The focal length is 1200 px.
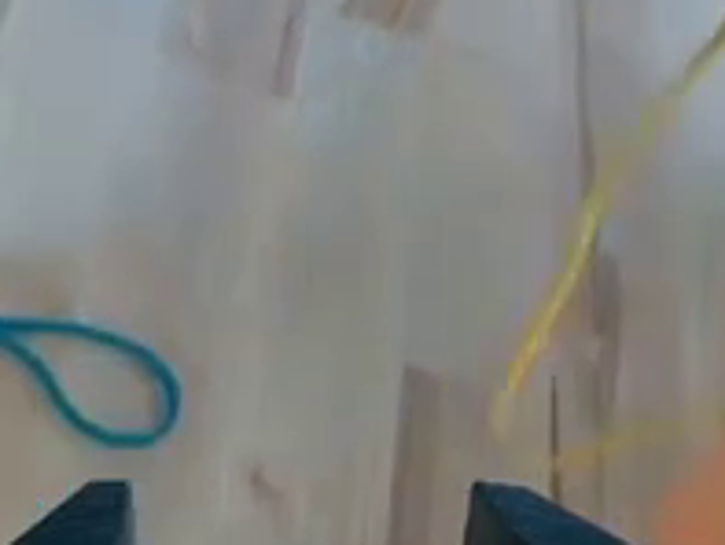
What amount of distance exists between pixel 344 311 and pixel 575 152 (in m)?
0.115

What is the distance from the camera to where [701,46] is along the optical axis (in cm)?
46.4

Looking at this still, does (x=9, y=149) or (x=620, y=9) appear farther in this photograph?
(x=620, y=9)

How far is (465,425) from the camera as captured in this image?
0.320 m

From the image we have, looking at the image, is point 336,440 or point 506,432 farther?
point 506,432

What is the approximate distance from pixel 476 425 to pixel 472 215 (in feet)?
0.238

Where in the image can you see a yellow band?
(586, 241)

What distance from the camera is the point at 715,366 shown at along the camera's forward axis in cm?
37.0

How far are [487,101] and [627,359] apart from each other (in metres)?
0.097

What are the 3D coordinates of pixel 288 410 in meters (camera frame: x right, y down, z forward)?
(-0.019, 0.035, 0.300)

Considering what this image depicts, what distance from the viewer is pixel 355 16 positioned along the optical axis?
1.304ft

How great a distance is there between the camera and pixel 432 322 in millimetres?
336

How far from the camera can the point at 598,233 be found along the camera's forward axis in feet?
1.256

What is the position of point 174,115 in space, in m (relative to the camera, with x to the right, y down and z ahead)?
(-0.054, -0.044, 0.342)

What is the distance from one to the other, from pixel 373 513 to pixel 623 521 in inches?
2.84

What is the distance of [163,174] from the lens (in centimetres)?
32.7

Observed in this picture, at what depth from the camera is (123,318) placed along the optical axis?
29.6cm

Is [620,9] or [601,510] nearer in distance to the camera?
[601,510]
